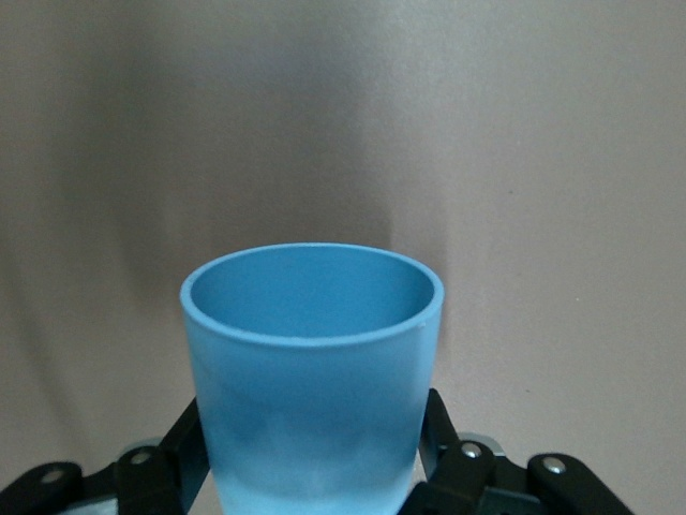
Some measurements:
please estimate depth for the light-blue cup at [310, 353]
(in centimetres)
10.2 cm

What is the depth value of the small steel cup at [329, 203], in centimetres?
I don't see the small steel cup anywhere in the frame.

